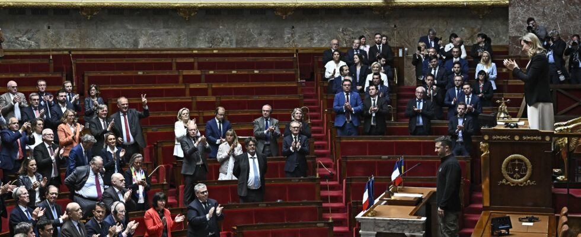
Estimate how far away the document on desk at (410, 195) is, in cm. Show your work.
Opposite edges: (393, 194), (422, 195)
Real size ≈ 20.3 cm
Apparent size = √((422 - 393)² + (195 - 194)²) = 29 px
Focal length ≈ 1920 px
Depth = focal length × real size / apparent size = 1920 × 20.3 / 29 = 1344.0 cm
